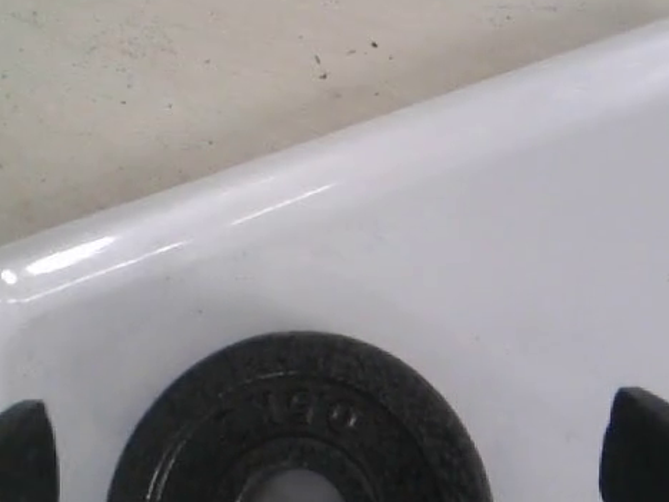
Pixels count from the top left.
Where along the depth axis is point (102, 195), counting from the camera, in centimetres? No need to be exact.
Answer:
21 centimetres
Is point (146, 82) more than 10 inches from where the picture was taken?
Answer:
no
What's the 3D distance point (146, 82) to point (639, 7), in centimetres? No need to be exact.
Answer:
16 centimetres
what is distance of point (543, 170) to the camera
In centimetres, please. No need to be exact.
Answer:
20 centimetres
